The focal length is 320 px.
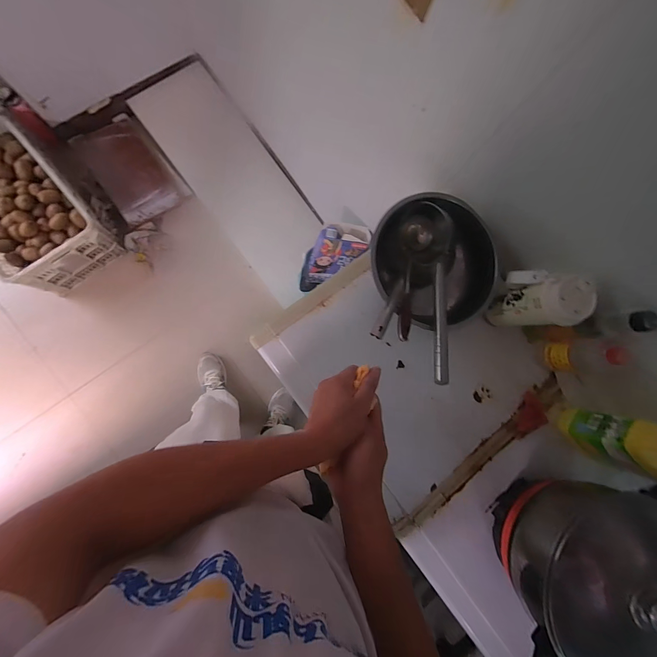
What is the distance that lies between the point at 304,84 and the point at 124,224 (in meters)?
0.988

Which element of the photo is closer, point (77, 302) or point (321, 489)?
point (321, 489)

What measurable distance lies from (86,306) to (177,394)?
563mm

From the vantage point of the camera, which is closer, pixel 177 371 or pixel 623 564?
pixel 623 564

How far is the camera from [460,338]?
0.669 meters

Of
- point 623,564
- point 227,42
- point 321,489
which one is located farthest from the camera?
point 227,42

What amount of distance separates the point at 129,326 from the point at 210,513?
56.83 inches

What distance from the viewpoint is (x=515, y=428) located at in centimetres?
71.7

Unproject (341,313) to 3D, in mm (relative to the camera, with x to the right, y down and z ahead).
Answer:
(28, -32, 663)

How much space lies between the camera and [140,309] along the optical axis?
1.526 meters

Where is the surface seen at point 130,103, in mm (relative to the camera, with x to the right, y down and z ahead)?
(-897, -1019, 1451)

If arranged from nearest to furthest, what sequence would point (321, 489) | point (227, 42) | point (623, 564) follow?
point (321, 489) → point (623, 564) → point (227, 42)

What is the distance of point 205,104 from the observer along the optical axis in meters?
1.475

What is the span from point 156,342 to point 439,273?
1.425 metres

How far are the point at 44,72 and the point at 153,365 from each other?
1221 mm

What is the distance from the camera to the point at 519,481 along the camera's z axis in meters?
0.684

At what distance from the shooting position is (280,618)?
0.242m

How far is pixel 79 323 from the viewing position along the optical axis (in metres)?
1.422

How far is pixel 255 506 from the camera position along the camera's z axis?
37.6 centimetres

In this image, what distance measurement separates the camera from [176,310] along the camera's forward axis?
1.575 meters

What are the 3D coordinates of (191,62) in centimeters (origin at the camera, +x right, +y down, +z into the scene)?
(-62.2, -120.5, 144.5)

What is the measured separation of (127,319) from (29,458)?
69.9cm

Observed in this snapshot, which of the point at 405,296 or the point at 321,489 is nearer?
the point at 321,489
